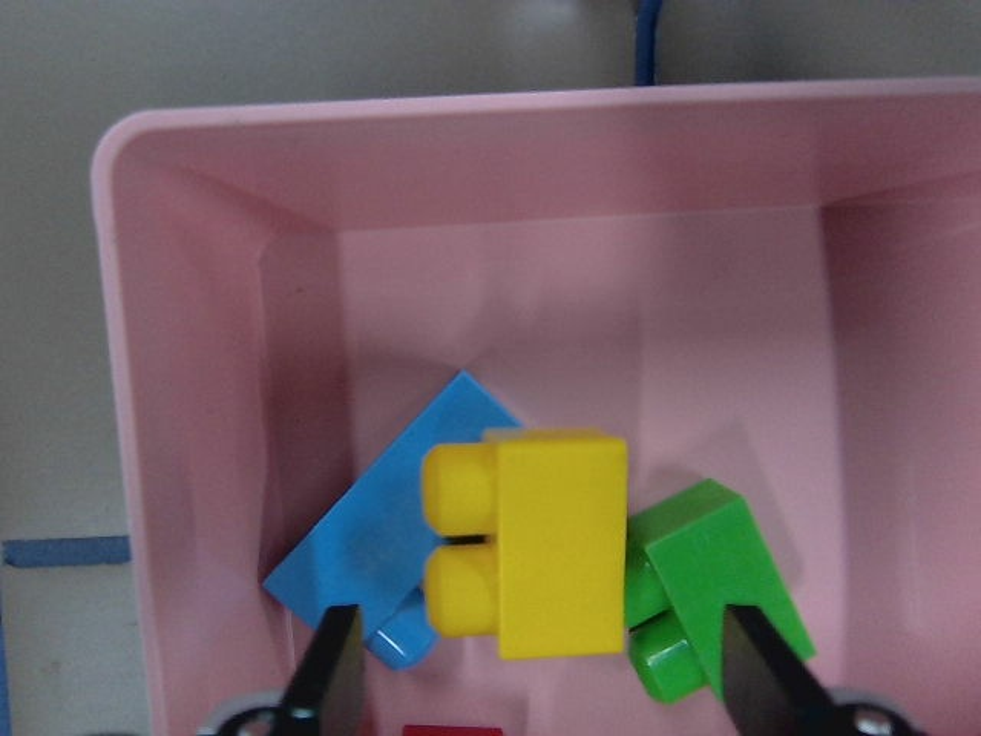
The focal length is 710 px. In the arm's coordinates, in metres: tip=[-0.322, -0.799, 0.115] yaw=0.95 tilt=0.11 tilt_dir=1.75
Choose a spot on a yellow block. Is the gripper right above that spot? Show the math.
Yellow block: at (540, 586)
Spot straight below the gripper: (537, 595)
Error right in the image ≈ 0.001 m
Error up in the image ≈ 0.002 m
Image right, in the arm's axes = (cos(yaw), sin(yaw)) = (cos(0.95), sin(0.95)) = (0.582, 0.813)
Image up, in the arm's axes = (-sin(yaw), cos(yaw)) = (-0.813, 0.582)
Move = error right × image right + error up × image up = 0.001 × (0.582, 0.813) + 0.002 × (-0.813, 0.582) = (-0.001, 0.002) m
Goal = tip + move = (-0.322, -0.799) + (-0.001, 0.002) = (-0.323, -0.797) m
Length of the move = √((-0.001)² + 0.002²) = 0.002 m
Lined up (within 0.02 m)? 0.002 < 0.02, so yes
